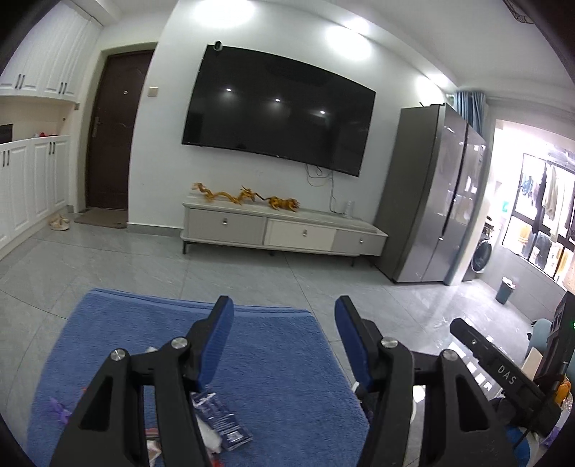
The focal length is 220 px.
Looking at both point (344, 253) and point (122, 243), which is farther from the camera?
point (344, 253)

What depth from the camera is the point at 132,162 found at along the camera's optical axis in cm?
144.1

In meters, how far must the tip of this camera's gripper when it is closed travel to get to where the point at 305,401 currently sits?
0.311

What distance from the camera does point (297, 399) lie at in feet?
1.043

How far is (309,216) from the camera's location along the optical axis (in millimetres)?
1814

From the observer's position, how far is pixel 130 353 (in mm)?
301

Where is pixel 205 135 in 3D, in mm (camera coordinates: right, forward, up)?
(-604, 1459, 814)

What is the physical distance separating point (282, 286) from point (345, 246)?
2.455ft

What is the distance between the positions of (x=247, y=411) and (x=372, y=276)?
1890mm

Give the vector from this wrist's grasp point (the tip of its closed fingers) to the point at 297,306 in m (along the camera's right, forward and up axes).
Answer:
(0.078, 1.199, -0.365)

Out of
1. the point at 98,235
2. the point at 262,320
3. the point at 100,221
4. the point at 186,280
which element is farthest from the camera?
the point at 100,221

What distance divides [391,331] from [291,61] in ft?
7.091

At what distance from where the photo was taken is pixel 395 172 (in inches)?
75.93

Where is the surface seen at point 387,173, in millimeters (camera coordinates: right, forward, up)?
(1065, 2034, 715)

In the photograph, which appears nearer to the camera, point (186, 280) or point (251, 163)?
point (186, 280)

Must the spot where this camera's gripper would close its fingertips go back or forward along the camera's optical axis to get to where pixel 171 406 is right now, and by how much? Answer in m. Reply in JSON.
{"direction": "back", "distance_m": 0.082}

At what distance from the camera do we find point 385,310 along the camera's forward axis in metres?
1.464

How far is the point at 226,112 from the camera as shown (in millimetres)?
1424

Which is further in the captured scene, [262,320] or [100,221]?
[100,221]

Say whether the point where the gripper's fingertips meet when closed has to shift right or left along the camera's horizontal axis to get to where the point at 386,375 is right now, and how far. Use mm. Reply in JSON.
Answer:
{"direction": "right", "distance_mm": 38}

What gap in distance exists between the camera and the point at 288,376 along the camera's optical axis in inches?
14.33

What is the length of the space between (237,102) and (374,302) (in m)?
1.856

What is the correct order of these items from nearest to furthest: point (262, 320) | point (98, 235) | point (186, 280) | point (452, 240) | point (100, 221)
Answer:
point (262, 320) < point (186, 280) < point (98, 235) < point (100, 221) < point (452, 240)

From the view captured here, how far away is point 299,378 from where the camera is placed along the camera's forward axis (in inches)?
14.31

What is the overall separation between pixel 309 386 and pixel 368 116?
207.3 cm

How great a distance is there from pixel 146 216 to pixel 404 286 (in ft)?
8.113

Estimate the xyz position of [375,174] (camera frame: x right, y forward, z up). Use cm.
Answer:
(91.1, 201.8, 68.0)
